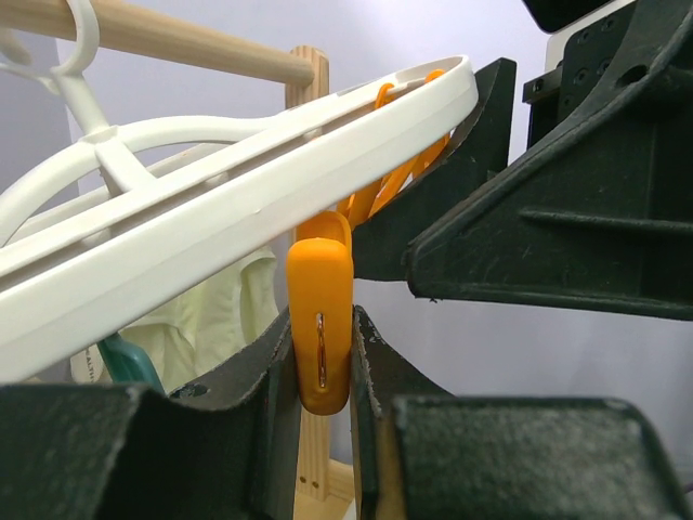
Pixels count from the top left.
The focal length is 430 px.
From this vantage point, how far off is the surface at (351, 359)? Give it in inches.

Roughly 4.4 in.

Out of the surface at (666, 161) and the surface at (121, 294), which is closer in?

The surface at (121, 294) is nearer the lens.

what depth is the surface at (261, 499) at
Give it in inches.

The camera is 2.9 in from the surface at (261, 499).

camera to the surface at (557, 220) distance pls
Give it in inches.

Maybe 4.3 in.

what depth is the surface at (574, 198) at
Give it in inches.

Depth: 4.4 in.

